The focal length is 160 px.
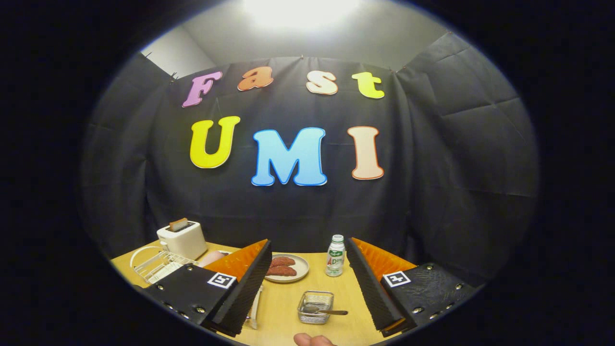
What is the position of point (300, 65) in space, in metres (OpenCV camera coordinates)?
(-0.070, -0.795, 0.713)

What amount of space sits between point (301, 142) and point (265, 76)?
21.45 inches

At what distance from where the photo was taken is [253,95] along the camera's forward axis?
691 mm

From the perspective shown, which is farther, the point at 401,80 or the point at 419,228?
the point at 401,80

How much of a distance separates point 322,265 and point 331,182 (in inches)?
16.30

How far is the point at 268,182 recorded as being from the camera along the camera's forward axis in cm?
68.2

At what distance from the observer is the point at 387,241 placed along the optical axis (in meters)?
0.71

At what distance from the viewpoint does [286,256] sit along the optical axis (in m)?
0.58

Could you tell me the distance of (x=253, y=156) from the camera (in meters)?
0.68

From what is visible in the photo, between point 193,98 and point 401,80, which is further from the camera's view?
point 401,80

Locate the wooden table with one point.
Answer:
[283,324]

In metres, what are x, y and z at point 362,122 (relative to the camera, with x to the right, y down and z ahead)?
(0.254, -0.329, 0.717)

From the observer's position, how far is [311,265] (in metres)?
0.56

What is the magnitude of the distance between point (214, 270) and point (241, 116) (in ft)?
2.64

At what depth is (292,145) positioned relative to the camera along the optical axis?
0.69 meters

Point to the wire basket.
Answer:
(315, 307)

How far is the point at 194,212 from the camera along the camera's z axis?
64.5 cm

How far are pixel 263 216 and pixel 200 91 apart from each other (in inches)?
38.85
